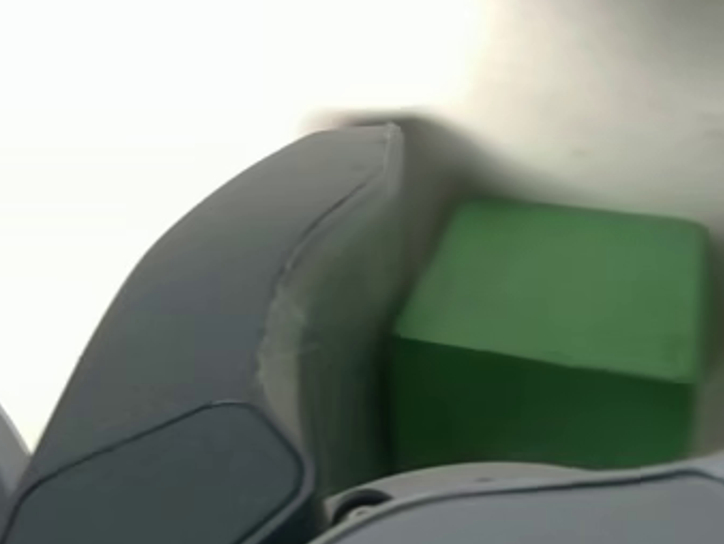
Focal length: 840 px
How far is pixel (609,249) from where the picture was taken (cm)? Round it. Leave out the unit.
12
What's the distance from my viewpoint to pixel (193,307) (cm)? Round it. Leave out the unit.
9
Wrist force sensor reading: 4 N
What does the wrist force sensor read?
4 N
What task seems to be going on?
Picking up a block
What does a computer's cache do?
It keeps frequently used data close at hand so it can be accessed faster.
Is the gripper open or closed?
The gripper looks open.
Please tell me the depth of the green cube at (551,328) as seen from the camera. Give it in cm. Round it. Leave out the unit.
11
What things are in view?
A green block and grey gripper parts
